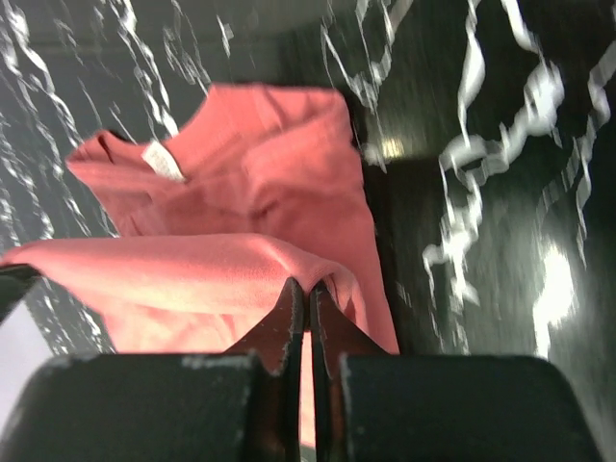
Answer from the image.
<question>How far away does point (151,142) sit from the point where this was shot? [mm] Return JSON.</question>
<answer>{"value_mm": 274}</answer>
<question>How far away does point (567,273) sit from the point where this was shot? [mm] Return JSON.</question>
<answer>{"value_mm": 163}</answer>
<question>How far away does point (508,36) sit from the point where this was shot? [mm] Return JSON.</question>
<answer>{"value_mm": 140}</answer>
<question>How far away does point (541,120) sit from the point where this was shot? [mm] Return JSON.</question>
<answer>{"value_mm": 145}</answer>
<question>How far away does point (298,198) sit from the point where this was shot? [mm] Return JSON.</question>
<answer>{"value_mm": 201}</answer>
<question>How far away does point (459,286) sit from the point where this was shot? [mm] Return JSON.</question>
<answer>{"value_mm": 193}</answer>
